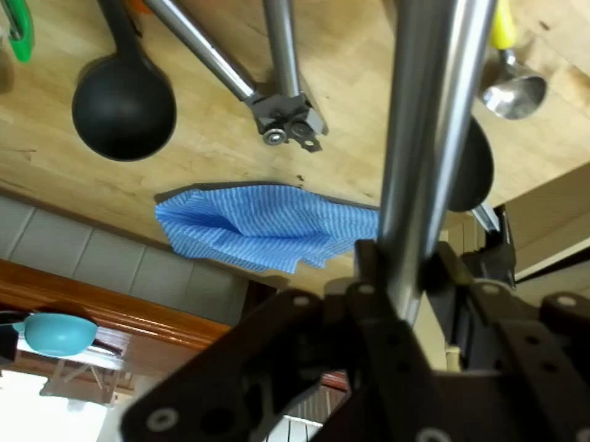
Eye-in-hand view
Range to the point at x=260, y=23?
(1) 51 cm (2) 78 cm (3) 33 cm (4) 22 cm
3
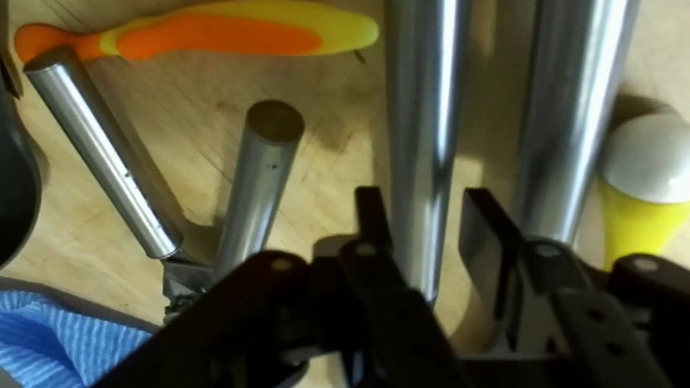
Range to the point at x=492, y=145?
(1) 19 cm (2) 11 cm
1
